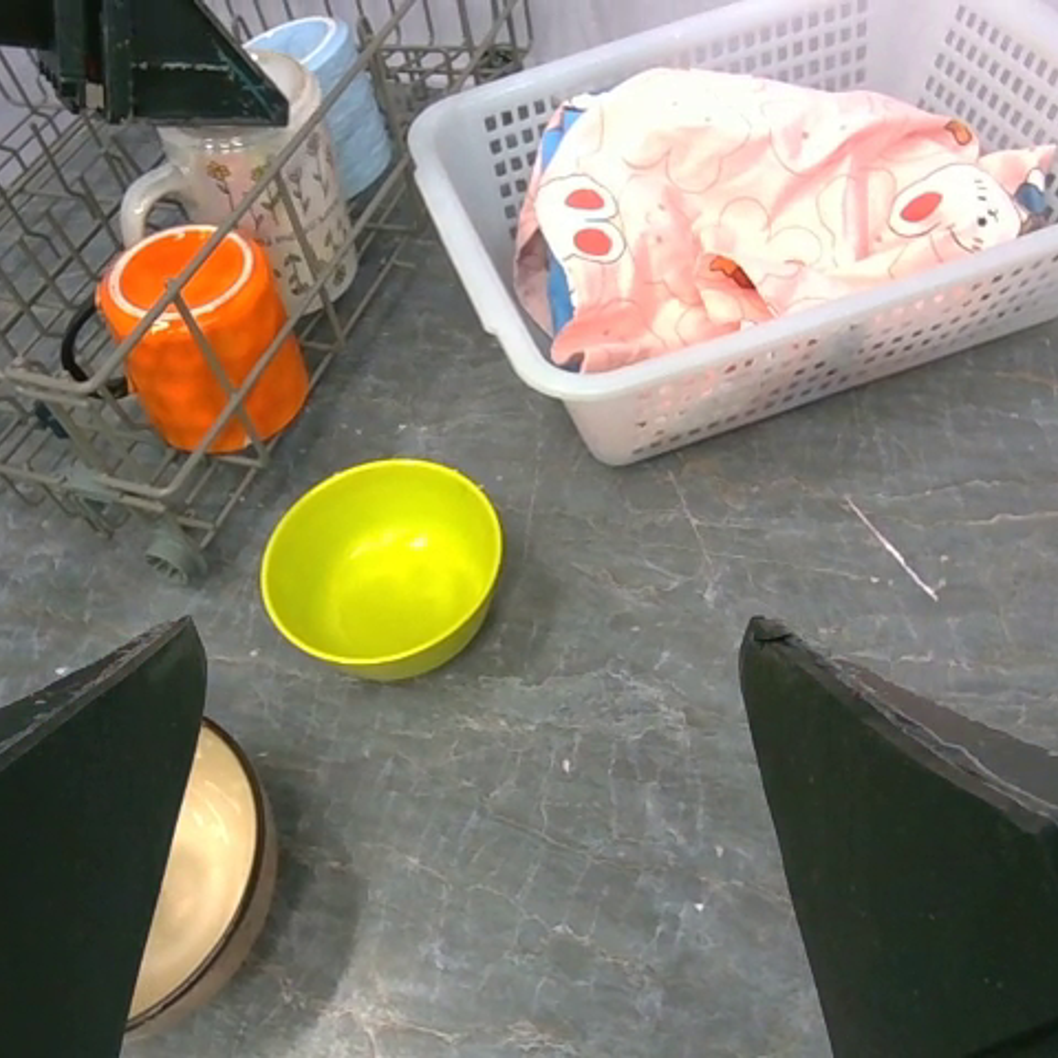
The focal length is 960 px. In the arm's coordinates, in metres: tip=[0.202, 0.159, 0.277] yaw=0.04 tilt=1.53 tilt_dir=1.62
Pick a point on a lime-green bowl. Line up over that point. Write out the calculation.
Lime-green bowl: at (384, 552)
Going straight down, the gripper lands at: (596, 993)
Error right in the image: about -0.092 m
Error up in the image: about 0.209 m
Image right, in the arm's axes = (cos(yaw), sin(yaw)) = (cos(0.04), sin(0.04)) = (0.999, 0.040)
Image up, in the arm's axes = (-sin(yaw), cos(yaw)) = (-0.040, 0.999)
Move = error right * image right + error up * image up = -0.092 * (0.999, 0.040) + 0.209 * (-0.040, 0.999) = (-0.100, 0.205) m
New position = tip + move = (0.202, 0.159) + (-0.100, 0.205) = (0.102, 0.364) m
Length of the move = sqrt((-0.100)^2 + 0.205^2) = 0.228 m
Lined up to begin with (within 0.02 m)? 0.228 >= 0.02, so no
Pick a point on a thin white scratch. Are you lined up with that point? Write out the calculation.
Thin white scratch: at (884, 541)
Going straight down, the gripper lands at: (596, 993)
Error right in the image: about 0.154 m
Error up in the image: about 0.195 m
Image right, in the arm's axes = (cos(yaw), sin(yaw)) = (cos(0.04), sin(0.04)) = (0.999, 0.040)
Image up, in the arm's axes = (-sin(yaw), cos(yaw)) = (-0.040, 0.999)
Move = error right * image right + error up * image up = 0.154 * (0.999, 0.040) + 0.195 * (-0.040, 0.999) = (0.146, 0.201) m
New position = tip + move = (0.202, 0.159) + (0.146, 0.201) = (0.348, 0.360) m
Length of the move = sqrt(0.146^2 + 0.201^2) = 0.248 m
Lined up (within 0.02 m)? 0.248 >= 0.02, so no
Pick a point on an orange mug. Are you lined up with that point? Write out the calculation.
Orange mug: at (234, 303)
Going straight down, the gripper lands at: (596, 993)
Error right in the image: about -0.139 m
Error up in the image: about 0.277 m
Image right, in the arm's axes = (cos(yaw), sin(yaw)) = (cos(0.04), sin(0.04)) = (0.999, 0.040)
Image up, in the arm's axes = (-sin(yaw), cos(yaw)) = (-0.040, 0.999)
Move = error right * image right + error up * image up = -0.139 * (0.999, 0.040) + 0.277 * (-0.040, 0.999) = (-0.150, 0.271) m
New position = tip + move = (0.202, 0.159) + (-0.150, 0.271) = (0.052, 0.430) m
Length of the move = sqrt((-0.150)^2 + 0.271^2) = 0.310 m
Lined up (within 0.02 m)? 0.310 >= 0.02, so no
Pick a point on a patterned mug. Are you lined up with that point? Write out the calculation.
Patterned mug: at (208, 177)
Going straight down, the gripper lands at: (596, 993)
Error right in the image: about -0.162 m
Error up in the image: about 0.362 m
Image right, in the arm's axes = (cos(yaw), sin(yaw)) = (cos(0.04), sin(0.04)) = (0.999, 0.040)
Image up, in the arm's axes = (-sin(yaw), cos(yaw)) = (-0.040, 0.999)
Move = error right * image right + error up * image up = -0.162 * (0.999, 0.040) + 0.362 * (-0.040, 0.999) = (-0.176, 0.355) m
New position = tip + move = (0.202, 0.159) + (-0.176, 0.355) = (0.026, 0.514) m
Length of the move = sqrt((-0.176)^2 + 0.355^2) = 0.396 m
Lined up (within 0.02 m)? 0.396 >= 0.02, so no
